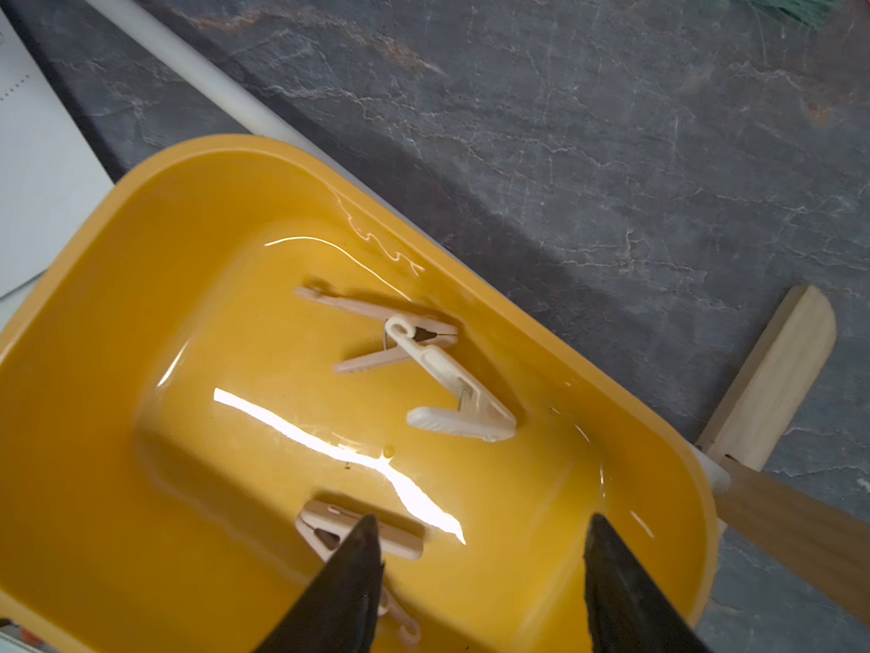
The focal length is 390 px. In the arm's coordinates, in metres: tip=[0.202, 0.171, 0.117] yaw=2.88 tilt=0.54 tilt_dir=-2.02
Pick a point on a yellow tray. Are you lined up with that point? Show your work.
Yellow tray: at (72, 251)
Where the gripper would land: (459, 441)
Error right in the image ≈ -0.128 m
Error up in the image ≈ 0.070 m
Image right, in the arm's axes = (cos(yaw), sin(yaw)) = (cos(2.88), sin(2.88)) = (-0.966, 0.259)
Image up, in the arm's axes = (-sin(yaw), cos(yaw)) = (-0.259, -0.966)
Move = error right × image right + error up × image up = -0.128 × (-0.966, 0.259) + 0.070 × (-0.259, -0.966) = (0.106, -0.101) m
Goal = tip + move = (0.202, 0.171) + (0.106, -0.101) = (0.308, 0.070) m
Length of the move = √(0.106² + (-0.101)²) = 0.146 m
Lined up (within 0.02 m)? 0.146 ≥ 0.02, so no
